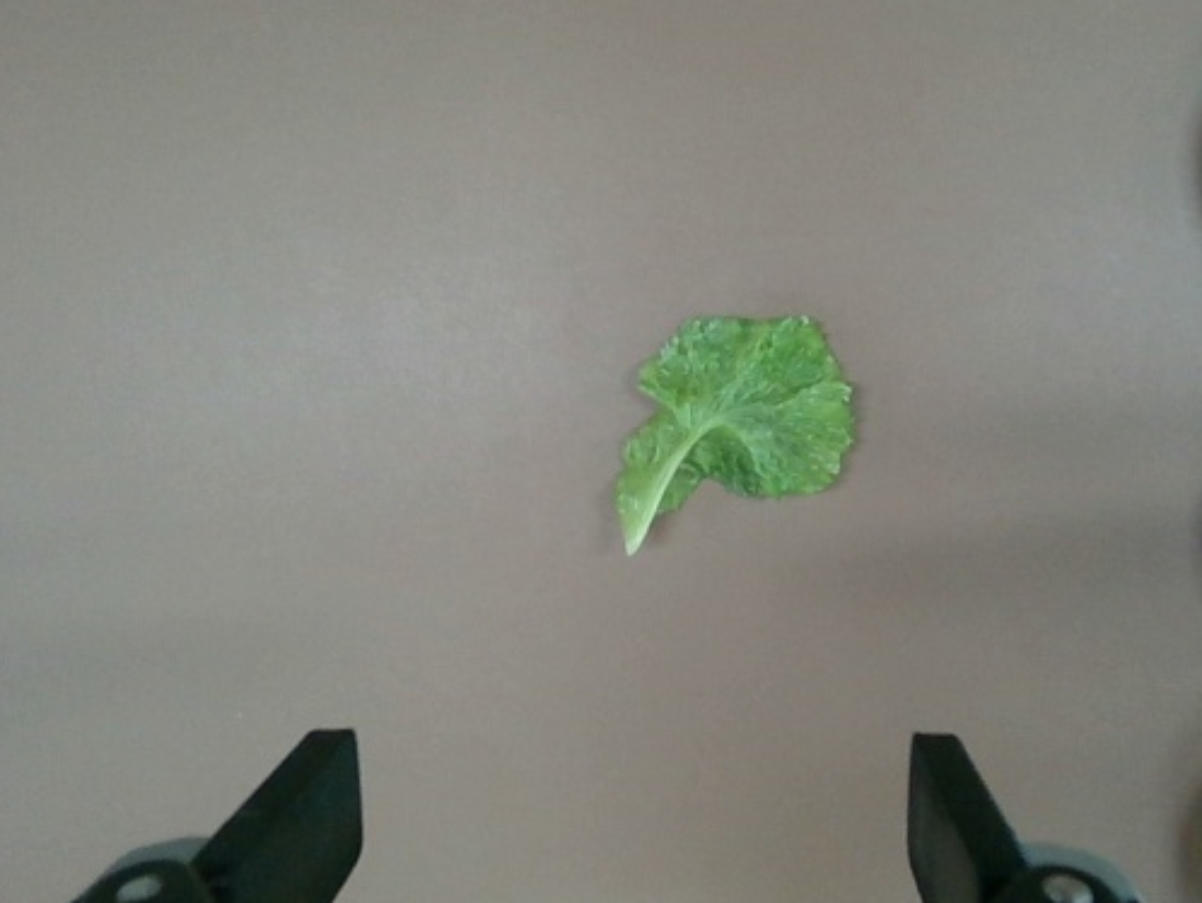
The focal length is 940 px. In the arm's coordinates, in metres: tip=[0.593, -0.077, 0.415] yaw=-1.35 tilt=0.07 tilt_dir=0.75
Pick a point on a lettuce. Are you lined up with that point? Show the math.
Lettuce: at (734, 418)
Where the gripper would land: (703, 516)
Offset right in the picture ≈ 0.020 m
Offset up in the picture ≈ 0.060 m
Picture right, in the arm's axes = (cos(yaw), sin(yaw)) = (cos(-1.35), sin(-1.35)) = (0.219, -0.976)
Picture up, in the arm's axes = (-sin(yaw), cos(yaw)) = (0.976, 0.219)
Move = offset right * picture right + offset up * picture up = 0.020 * (0.219, -0.976) + 0.060 * (0.976, 0.219) = (0.063, -0.006) m
New position = tip + move = (0.593, -0.077) + (0.063, -0.006) = (0.656, -0.083) m
Distance to move = sqrt(0.063^2 + (-0.006)^2) = 0.063 m
Lined up (within 0.02 m)? 0.063 >= 0.02, so no
